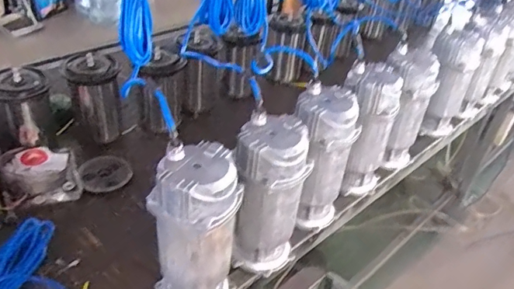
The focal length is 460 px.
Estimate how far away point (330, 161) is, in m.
0.91
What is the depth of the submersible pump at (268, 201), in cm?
85.6
